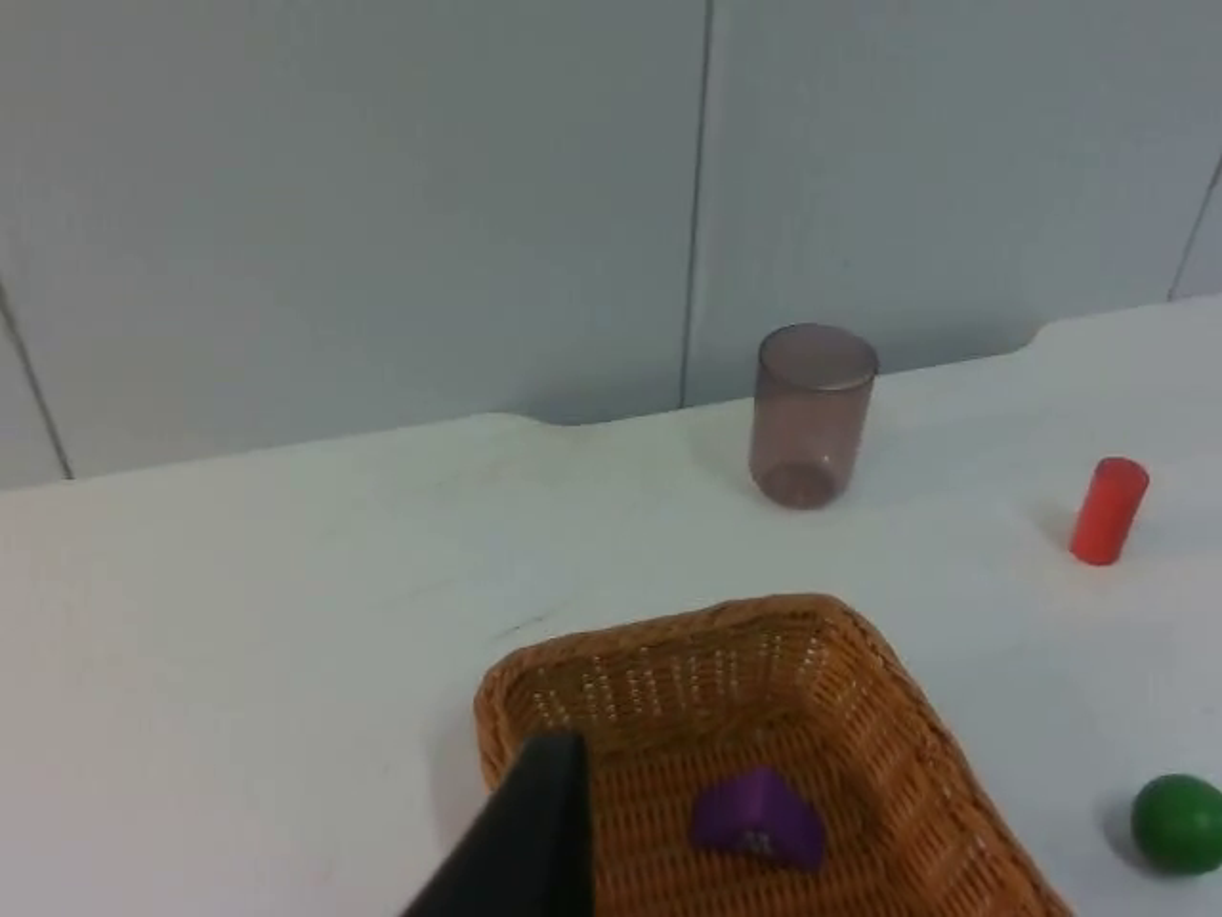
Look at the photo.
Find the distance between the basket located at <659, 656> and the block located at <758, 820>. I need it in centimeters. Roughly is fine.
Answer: The distance is about 9 cm.
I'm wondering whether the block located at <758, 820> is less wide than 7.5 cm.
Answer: yes
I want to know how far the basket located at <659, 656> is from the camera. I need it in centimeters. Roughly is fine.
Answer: 57 cm.
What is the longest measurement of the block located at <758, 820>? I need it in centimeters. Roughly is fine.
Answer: Roughly 6 cm.
